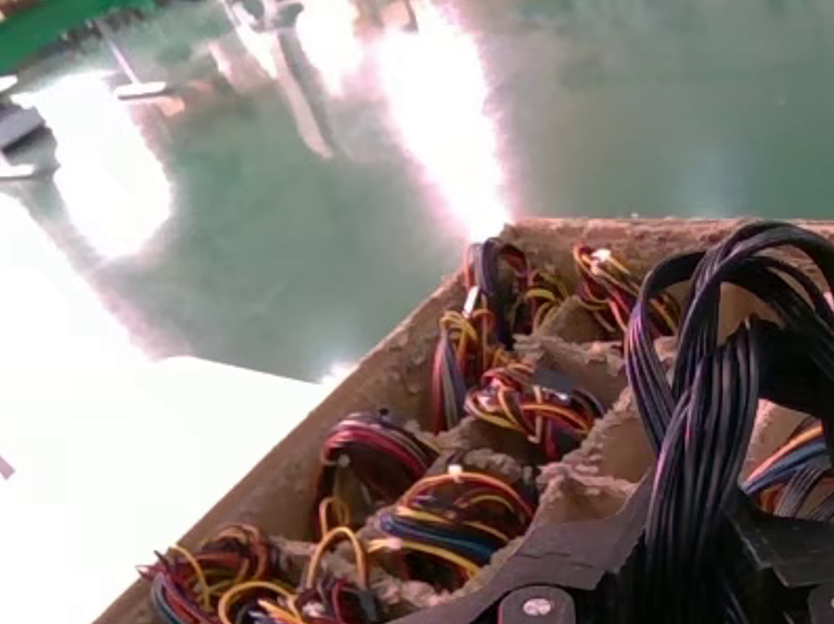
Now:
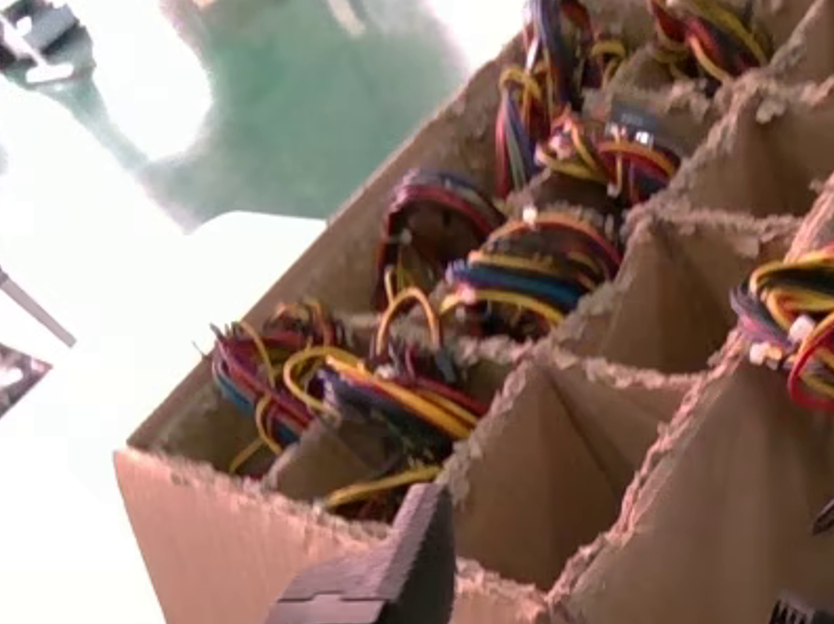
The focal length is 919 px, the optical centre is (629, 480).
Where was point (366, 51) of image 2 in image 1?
[333, 177]
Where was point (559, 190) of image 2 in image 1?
[485, 435]
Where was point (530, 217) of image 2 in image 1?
[454, 471]
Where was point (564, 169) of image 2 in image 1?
[489, 419]
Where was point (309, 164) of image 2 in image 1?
[265, 284]
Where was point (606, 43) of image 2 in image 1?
[538, 289]
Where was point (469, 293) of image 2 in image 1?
[393, 540]
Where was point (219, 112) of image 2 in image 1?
[180, 221]
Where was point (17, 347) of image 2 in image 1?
out of view
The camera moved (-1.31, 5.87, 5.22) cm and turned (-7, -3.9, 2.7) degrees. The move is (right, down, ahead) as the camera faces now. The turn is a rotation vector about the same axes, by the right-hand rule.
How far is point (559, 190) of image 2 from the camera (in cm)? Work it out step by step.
Same point in image 1: (485, 435)
Lens distortion: small
Without the rotation = (485, 435) rotated by (7, 3.9, -2.7) degrees = (542, 328)
Shift in y = 328 - 190 = 138 px
Pixels from centre = 328 - 480 = -152 px
Depth = (focal length · move down - pixels from centre · move ahead) / shift = (919 · 5.87 - (-152) · 5.22) / 138 = (5394.53 - (-793.44)) / 138 = 6187.97 / 138 = 44.8 cm
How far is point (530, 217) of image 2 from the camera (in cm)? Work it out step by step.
Same point in image 1: (454, 471)
Lens distortion: small
Without the rotation = (454, 471) rotated by (7, 3.9, -2.7) degrees = (514, 366)
Shift in y = 366 - 217 = 149 px
Pixels from centre = 366 - 480 = -114 px
Depth = (focal length · move down - pixels from centre · move ahead) / shift = (919 · 5.87 - (-114) · 5.22) / 149 = (5394.53 - (-595.08)) / 149 = 5989.61 / 149 = 40.2 cm
